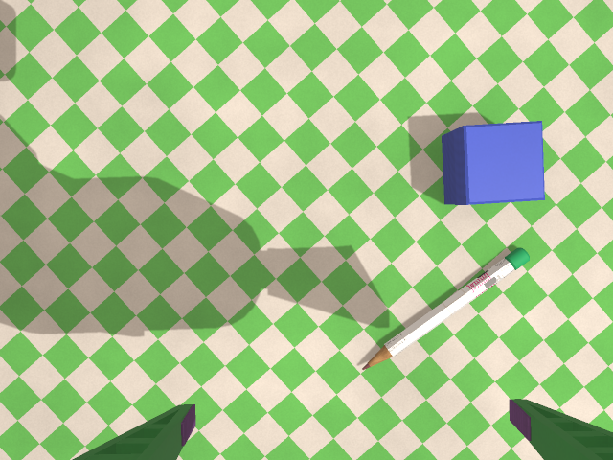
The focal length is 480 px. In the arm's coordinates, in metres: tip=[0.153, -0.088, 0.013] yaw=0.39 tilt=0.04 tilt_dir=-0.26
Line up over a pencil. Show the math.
Pencil: at (450, 306)
Going straight down, the gripper lands at: (337, 352)
Error right in the picture ≈ 0.053 m
Error up in the picture ≈ 0.023 m
Picture right, in the arm's axes = (cos(yaw), sin(yaw)) = (cos(0.39), sin(0.39)) = (0.925, 0.380)
Picture up, in the arm's axes = (-sin(yaw), cos(yaw)) = (-0.380, 0.925)
Move = error right · picture right + error up · picture up = 0.053 · (0.925, 0.380) + 0.023 · (-0.380, 0.925) = (0.040, 0.041) m
Goal = tip + move = (0.153, -0.088) + (0.040, 0.041) = (0.193, -0.047) m
Length of the move = √(0.040² + 0.041²) = 0.057 m
Lined up before moving (within 0.02 m)? 0.057 ≥ 0.02, so no
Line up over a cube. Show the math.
Cube: at (493, 163)
Going straight down, the gripper lands at: (337, 352)
Error right in the picture ≈ 0.064 m
Error up in the picture ≈ 0.086 m
Picture right, in the arm's axes = (cos(yaw), sin(yaw)) = (cos(0.39), sin(0.39)) = (0.925, 0.380)
Picture up, in the arm's axes = (-sin(yaw), cos(yaw)) = (-0.380, 0.925)
Move = error right · picture right + error up · picture up = 0.064 · (0.925, 0.380) + 0.086 · (-0.380, 0.925) = (0.027, 0.104) m
Goal = tip + move = (0.153, -0.088) + (0.027, 0.104) = (0.180, 0.016) m
Length of the move = √(0.027² + 0.104²) = 0.107 m
Lined up before moving (within 0.02 m)? 0.107 ≥ 0.02, so no
